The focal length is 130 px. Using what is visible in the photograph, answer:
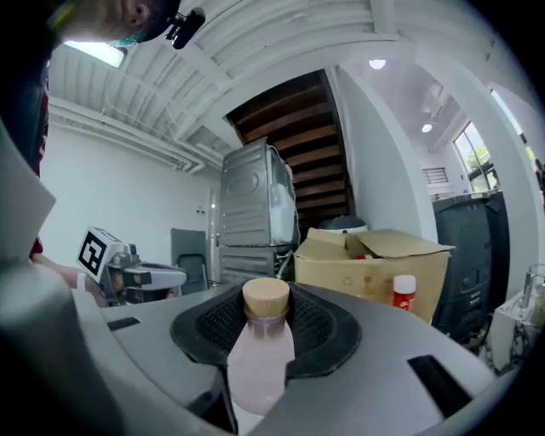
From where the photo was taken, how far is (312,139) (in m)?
1.42

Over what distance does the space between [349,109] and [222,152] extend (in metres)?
2.10

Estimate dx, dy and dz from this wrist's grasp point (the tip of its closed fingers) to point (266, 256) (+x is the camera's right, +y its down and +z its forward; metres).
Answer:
(-0.023, 0.193, 0.686)

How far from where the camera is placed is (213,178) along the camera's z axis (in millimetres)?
2670

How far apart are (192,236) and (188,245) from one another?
0.546 feet

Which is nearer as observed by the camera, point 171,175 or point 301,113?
point 301,113

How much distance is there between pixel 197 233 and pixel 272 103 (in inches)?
87.53

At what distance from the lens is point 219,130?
1460 millimetres

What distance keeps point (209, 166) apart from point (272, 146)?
2.18 metres

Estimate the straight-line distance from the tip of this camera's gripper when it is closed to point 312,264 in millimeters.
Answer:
345

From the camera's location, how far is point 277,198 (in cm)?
92.8

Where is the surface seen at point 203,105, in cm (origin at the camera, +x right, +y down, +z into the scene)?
(-75.1, -123.8, 103.9)

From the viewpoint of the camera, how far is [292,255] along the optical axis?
92.8cm

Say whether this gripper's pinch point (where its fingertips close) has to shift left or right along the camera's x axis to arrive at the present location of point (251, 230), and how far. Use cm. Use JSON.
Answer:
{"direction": "left", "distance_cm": 13.0}

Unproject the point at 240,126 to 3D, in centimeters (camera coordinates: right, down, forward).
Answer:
(-41.5, -122.2, 148.1)

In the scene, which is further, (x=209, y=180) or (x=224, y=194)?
(x=209, y=180)

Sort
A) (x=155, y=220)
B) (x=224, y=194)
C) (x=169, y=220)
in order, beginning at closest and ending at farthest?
(x=224, y=194), (x=155, y=220), (x=169, y=220)

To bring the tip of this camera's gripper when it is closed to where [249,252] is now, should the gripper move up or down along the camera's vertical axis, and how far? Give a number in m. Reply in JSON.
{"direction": "down", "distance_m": 0.183}

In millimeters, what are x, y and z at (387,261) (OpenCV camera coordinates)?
(325, 121, 280)

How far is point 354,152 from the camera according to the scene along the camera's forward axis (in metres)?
1.37

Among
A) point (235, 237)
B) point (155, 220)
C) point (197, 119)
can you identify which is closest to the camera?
point (235, 237)

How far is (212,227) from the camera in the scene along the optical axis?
246.8 cm

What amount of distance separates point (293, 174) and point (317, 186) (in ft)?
1.44

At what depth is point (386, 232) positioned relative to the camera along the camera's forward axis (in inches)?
22.64

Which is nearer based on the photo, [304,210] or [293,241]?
[293,241]

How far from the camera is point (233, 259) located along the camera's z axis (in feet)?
3.00

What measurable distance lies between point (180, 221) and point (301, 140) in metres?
2.27
